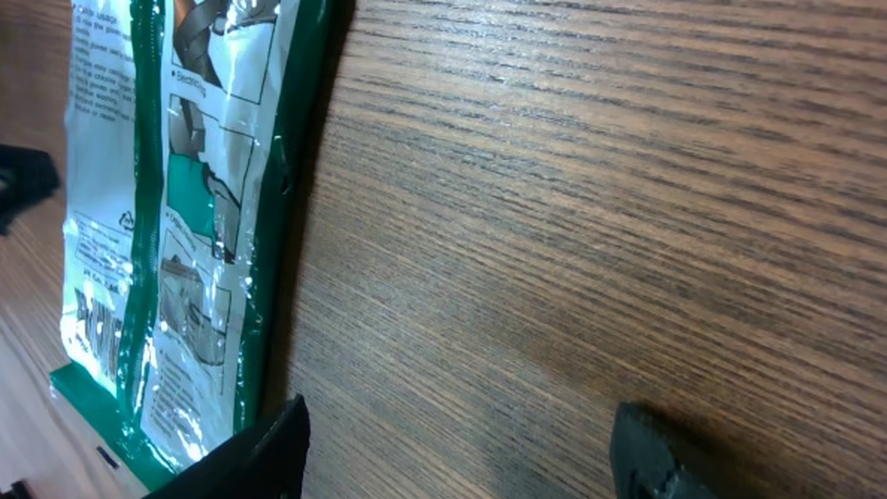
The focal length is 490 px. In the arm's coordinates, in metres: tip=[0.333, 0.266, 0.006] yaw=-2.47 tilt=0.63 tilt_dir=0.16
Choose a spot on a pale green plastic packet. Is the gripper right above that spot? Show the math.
Pale green plastic packet: pixel (199, 48)
Where the gripper would land: (506, 388)
Gap right in the picture ≈ -0.095 m
Gap up in the picture ≈ 0.085 m
Picture right, in the arm's axes = (cos(yaw), sin(yaw)) = (cos(-2.47), sin(-2.47)) = (-0.783, -0.622)
Picture up, in the arm's axes = (-sin(yaw), cos(yaw)) = (0.622, -0.783)
Move = gap right * picture right + gap up * picture up = -0.095 * (-0.783, -0.622) + 0.085 * (0.622, -0.783) = (0.127, -0.007) m
Goal = tip + move = (0.333, 0.266) + (0.127, -0.007) = (0.460, 0.259) m
Distance to move = sqrt(0.127^2 + (-0.007)^2) = 0.127 m
Lined up (within 0.02 m)? 0.127 >= 0.02, so no
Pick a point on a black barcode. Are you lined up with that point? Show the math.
Black barcode: pixel (102, 324)
Where the gripper would land: (506, 388)
Gap right in the picture ≈ -0.191 m
Gap up in the picture ≈ -0.015 m, after correcting for the viewing angle (in raw pixels, the point is above the landing spot)
Picture right, in the arm's axes = (cos(yaw), sin(yaw)) = (cos(-2.47), sin(-2.47)) = (-0.783, -0.622)
Picture up, in the arm's axes = (-sin(yaw), cos(yaw)) = (0.622, -0.783)
Move = gap right * picture right + gap up * picture up = -0.191 * (-0.783, -0.622) + (-0.015) * (0.622, -0.783) = (0.140, 0.131) m
Goal = tip + move = (0.333, 0.266) + (0.140, 0.131) = (0.473, 0.397) m
Distance to move = sqrt(0.140^2 + 0.131^2) = 0.192 m
Lined up (within 0.02 m)? 0.192 >= 0.02, so no
